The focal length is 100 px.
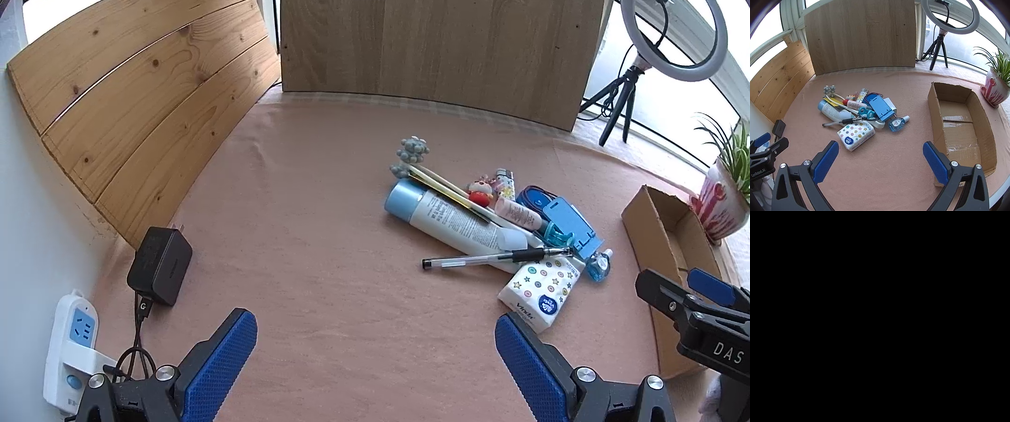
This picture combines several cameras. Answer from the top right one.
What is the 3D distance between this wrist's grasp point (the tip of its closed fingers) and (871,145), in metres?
0.101

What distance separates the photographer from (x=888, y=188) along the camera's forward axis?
15.8 centimetres

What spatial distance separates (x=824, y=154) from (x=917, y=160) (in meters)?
0.184

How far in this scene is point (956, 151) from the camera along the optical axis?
17.6cm

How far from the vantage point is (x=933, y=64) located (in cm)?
38.3

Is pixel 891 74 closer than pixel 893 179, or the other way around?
pixel 893 179

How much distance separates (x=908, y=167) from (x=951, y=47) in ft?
2.238

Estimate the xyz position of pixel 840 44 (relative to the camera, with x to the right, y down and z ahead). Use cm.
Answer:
(-18.3, -31.8, 36.1)

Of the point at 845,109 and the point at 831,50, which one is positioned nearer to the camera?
the point at 845,109

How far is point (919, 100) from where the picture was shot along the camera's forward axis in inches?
11.32

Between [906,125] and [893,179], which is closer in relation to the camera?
[893,179]

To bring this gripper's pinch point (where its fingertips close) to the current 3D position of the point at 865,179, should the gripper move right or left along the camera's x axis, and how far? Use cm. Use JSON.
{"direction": "left", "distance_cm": 3.2}

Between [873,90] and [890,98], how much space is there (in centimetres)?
6.8

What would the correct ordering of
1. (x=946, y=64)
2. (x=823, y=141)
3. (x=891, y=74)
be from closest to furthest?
(x=823, y=141) → (x=891, y=74) → (x=946, y=64)

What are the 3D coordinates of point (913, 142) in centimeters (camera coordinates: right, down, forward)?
(7.5, 6.9, 21.4)

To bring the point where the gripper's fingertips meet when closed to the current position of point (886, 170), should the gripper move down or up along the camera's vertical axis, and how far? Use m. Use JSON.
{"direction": "down", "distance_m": 0.083}

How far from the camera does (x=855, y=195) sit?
0.149 meters

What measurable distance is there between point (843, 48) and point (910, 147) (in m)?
0.479

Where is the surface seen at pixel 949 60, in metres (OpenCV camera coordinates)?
(0.437, -0.330, 0.458)

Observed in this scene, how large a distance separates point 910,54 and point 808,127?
0.495m

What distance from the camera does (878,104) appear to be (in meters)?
0.259

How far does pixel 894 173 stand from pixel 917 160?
5.5 centimetres

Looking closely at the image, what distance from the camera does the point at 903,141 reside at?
218 mm

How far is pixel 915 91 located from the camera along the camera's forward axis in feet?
1.028

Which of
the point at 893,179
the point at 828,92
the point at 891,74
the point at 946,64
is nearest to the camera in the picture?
the point at 893,179

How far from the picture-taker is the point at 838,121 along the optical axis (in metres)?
0.244

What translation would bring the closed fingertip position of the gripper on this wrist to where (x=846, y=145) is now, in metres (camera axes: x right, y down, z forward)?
(-0.072, 0.034, 0.067)
